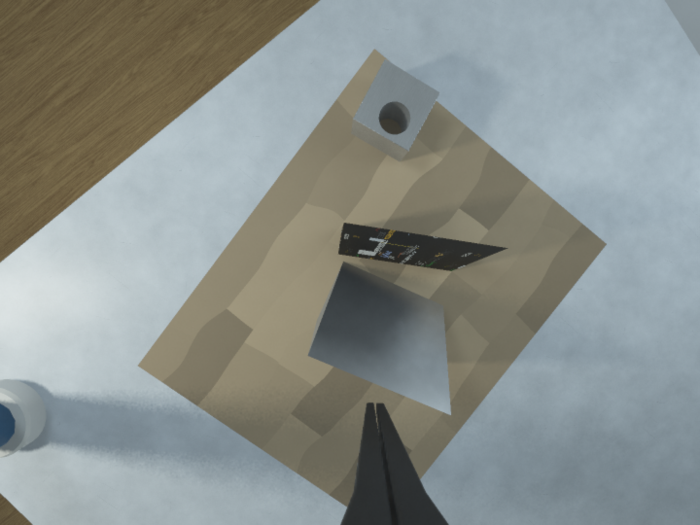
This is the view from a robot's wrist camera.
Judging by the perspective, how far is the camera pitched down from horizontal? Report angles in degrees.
~85 degrees.

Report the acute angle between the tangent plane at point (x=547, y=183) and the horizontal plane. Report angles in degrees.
~0 degrees.

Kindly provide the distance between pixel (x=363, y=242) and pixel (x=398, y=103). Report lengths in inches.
~6.3 inches.

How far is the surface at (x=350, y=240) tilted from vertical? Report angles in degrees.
~16 degrees.

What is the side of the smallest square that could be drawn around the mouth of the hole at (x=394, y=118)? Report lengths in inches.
~1.4 inches.

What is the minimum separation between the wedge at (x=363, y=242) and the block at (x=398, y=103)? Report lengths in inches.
~3.7 inches.

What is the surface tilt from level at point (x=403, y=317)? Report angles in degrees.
~54 degrees.

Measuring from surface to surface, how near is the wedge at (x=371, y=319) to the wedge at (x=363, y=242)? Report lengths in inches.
~0.3 inches.

